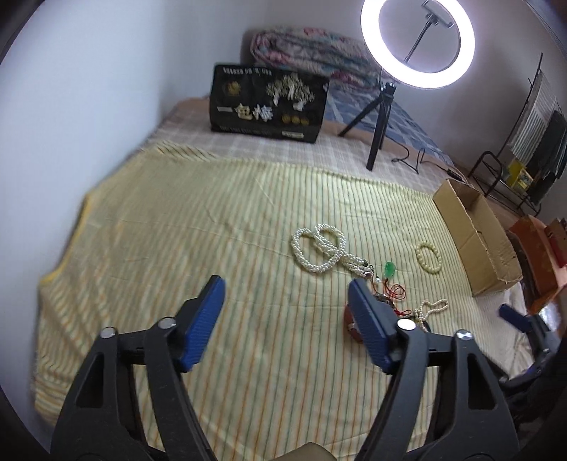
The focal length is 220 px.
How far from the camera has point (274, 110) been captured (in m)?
0.401

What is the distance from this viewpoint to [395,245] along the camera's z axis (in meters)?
0.301

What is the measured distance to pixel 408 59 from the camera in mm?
293

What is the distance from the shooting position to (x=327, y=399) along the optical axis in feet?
0.524

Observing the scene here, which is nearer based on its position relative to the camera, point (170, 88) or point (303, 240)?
point (303, 240)

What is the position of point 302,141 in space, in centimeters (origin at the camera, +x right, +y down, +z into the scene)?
(4.0, -17.8, 44.9)

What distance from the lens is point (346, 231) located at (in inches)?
11.94

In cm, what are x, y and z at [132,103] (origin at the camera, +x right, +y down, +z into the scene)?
(-28.1, -22.1, 28.4)

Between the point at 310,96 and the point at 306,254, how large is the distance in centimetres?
32.3

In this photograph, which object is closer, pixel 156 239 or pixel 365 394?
pixel 365 394

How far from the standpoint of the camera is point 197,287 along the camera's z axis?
0.210 meters

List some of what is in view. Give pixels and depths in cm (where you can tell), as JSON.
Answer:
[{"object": "black printed bag", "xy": [268, 103], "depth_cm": 39.1}, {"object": "open cardboard box", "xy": [474, 244]}, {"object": "white pearl necklace", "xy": [319, 248]}, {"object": "pale bead bracelet", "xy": [428, 256]}, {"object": "tripod", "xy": [418, 42]}, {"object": "clothes rack", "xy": [531, 117]}]

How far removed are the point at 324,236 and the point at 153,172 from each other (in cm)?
28.3

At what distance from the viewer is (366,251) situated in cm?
28.6

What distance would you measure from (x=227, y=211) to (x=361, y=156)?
0.349m

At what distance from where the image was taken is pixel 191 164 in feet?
1.080

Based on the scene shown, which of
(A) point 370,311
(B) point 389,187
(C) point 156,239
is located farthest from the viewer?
(B) point 389,187

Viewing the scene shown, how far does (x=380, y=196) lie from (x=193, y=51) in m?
0.603
